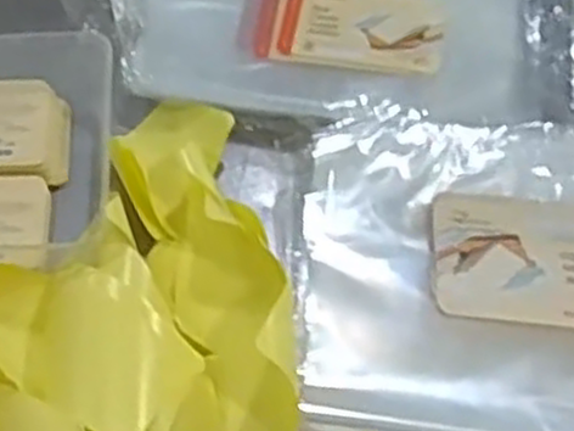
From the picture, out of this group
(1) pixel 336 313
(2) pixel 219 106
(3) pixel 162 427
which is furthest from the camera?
(2) pixel 219 106

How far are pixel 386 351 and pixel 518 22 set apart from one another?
0.335 m

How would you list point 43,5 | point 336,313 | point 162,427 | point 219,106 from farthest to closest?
1. point 43,5
2. point 219,106
3. point 336,313
4. point 162,427

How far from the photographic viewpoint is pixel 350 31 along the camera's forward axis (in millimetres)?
762

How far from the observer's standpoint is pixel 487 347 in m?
0.613

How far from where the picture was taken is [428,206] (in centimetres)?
65.6

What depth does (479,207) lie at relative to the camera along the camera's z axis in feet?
2.152

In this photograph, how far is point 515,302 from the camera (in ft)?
2.066

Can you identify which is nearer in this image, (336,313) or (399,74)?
(336,313)

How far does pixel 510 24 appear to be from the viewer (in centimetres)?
78.6

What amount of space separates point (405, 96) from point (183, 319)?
252mm

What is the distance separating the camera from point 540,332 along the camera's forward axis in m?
0.620

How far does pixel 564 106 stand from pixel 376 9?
0.168 metres

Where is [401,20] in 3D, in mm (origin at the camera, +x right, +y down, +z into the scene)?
(91, -158, 768)

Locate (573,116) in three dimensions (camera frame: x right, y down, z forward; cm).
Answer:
(22.4, -7.8, 76.6)

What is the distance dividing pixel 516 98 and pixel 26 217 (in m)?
0.387

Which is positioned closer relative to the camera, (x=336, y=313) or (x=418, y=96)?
(x=336, y=313)

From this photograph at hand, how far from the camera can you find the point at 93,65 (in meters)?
0.689

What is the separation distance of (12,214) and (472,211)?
319 mm

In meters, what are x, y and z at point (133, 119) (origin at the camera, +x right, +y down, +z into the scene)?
(-0.120, -0.075, 0.712)

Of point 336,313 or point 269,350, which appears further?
point 336,313

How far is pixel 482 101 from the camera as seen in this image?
2.410 feet

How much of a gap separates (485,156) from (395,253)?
0.098 m
